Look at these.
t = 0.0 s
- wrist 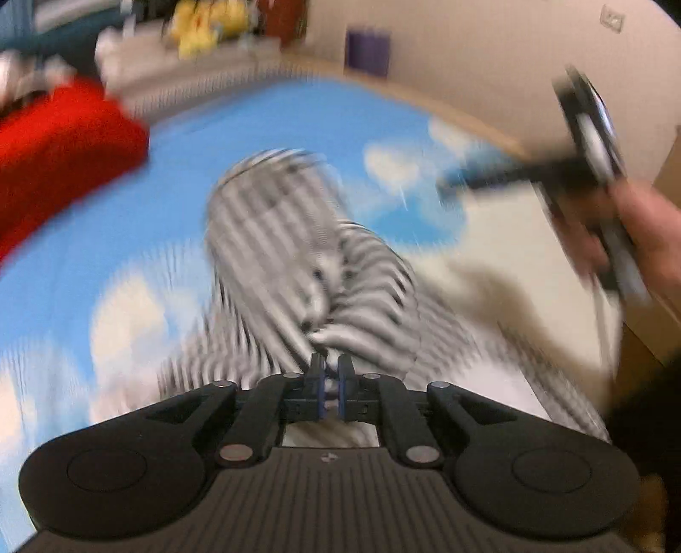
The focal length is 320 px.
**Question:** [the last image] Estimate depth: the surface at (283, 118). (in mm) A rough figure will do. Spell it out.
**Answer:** seven hundred sixty-eight millimetres

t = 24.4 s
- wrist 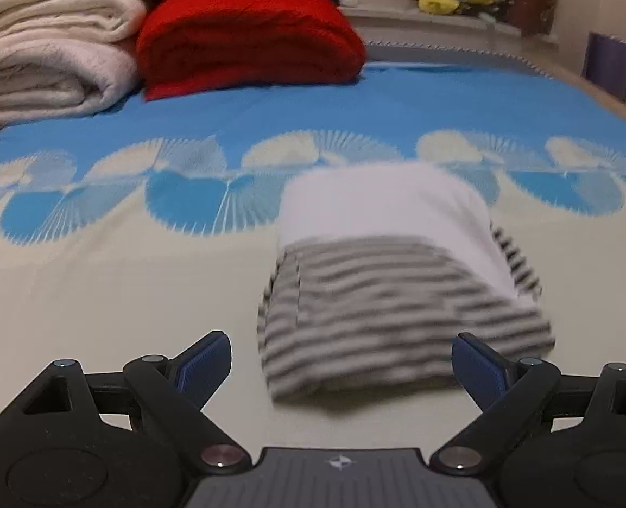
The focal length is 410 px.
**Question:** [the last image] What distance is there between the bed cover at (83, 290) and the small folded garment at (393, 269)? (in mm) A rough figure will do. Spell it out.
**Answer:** three hundred fifty-five millimetres

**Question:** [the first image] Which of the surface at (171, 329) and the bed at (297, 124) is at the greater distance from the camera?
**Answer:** the bed at (297, 124)

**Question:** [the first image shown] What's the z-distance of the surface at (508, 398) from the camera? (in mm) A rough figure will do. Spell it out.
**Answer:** three hundred twenty millimetres

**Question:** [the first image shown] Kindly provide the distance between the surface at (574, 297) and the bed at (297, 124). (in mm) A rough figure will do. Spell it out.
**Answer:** seven hundred forty-seven millimetres

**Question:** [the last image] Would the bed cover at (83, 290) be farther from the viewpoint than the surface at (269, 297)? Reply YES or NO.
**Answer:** YES

